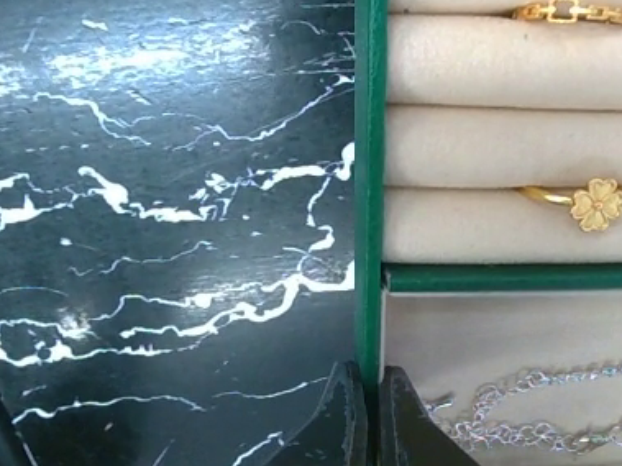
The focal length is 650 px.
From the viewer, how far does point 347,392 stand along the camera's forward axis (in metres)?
0.119

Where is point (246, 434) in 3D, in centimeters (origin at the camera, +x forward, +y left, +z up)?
(31.2, 3.1, -9.8)

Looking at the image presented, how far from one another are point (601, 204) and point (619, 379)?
56mm

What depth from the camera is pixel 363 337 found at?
0.126 metres

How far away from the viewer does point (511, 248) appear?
0.119 meters

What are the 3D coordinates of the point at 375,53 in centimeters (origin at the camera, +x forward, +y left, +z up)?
(10.7, -1.1, 2.9)

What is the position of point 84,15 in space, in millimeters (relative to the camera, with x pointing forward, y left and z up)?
(242, 79, 76)

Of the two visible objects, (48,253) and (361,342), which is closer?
(361,342)

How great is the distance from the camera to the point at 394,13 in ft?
0.361

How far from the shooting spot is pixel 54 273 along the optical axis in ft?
0.918

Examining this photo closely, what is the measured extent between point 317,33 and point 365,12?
13.9 centimetres

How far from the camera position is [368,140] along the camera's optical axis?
0.365 feet

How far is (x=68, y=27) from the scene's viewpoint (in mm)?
244

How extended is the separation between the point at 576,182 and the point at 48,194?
21.4 cm

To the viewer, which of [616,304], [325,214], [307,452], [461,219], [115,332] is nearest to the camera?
[307,452]

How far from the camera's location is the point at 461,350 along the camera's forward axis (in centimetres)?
14.4

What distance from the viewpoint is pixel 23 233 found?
274mm

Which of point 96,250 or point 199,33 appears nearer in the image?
point 199,33

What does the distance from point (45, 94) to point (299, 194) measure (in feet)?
0.329

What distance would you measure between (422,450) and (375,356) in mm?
39

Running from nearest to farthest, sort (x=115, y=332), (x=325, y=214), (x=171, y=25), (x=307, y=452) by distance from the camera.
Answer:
1. (x=307, y=452)
2. (x=171, y=25)
3. (x=325, y=214)
4. (x=115, y=332)

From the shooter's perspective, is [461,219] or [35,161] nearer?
[461,219]

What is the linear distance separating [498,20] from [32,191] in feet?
0.695
